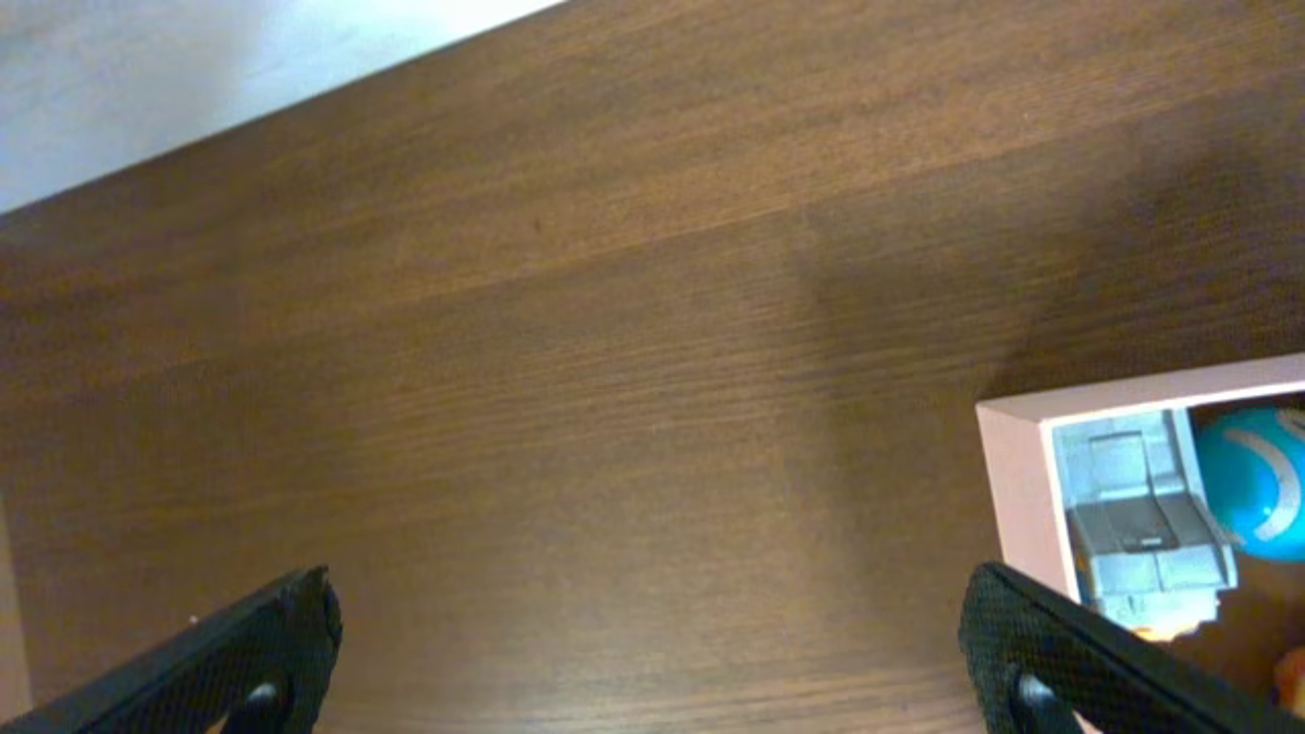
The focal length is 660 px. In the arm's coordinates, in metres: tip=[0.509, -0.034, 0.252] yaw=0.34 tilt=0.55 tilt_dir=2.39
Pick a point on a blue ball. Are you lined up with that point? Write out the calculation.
Blue ball: at (1253, 441)
Going straight down, the gripper lands at: (785, 447)
Gap right in the picture ~ 0.180 m
Gap up in the picture ~ 0.013 m
Picture right, in the arm's axes = (cos(yaw), sin(yaw)) = (cos(0.34), sin(0.34)) = (0.943, 0.333)
Picture up, in the arm's axes = (-sin(yaw), cos(yaw)) = (-0.333, 0.943)
Move = gap right * picture right + gap up * picture up = 0.180 * (0.943, 0.333) + 0.013 * (-0.333, 0.943) = (0.165, 0.072) m
New position = tip + move = (0.509, -0.034) + (0.165, 0.072) = (0.674, 0.038) m
Distance to move = sqrt(0.165**2 + 0.072**2) = 0.180 m
Lined up (within 0.02 m)? 0.180 >= 0.02, so no
